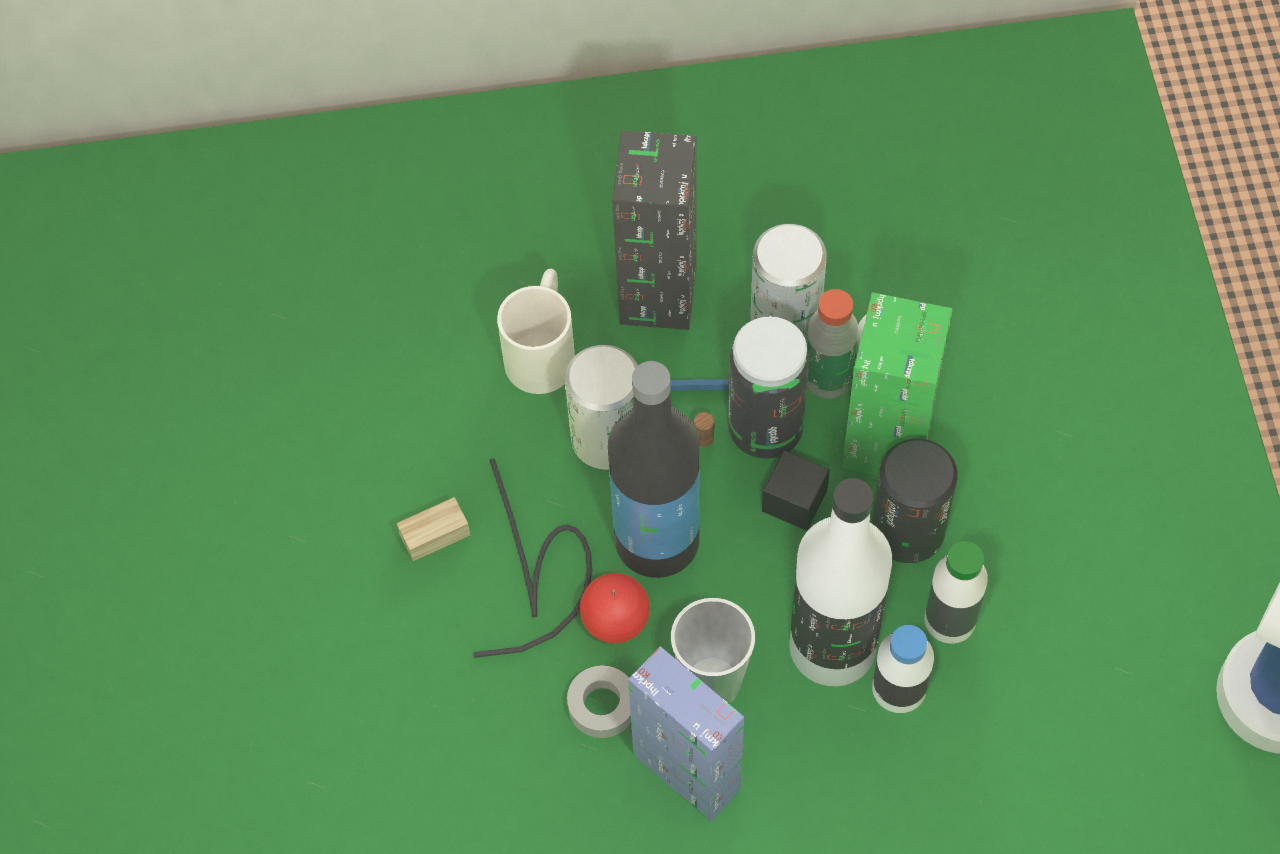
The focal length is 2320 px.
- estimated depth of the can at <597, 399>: 201 cm
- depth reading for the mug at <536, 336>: 217 cm
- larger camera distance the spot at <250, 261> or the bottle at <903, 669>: The spot at <250, 261>
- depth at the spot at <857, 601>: 185 cm
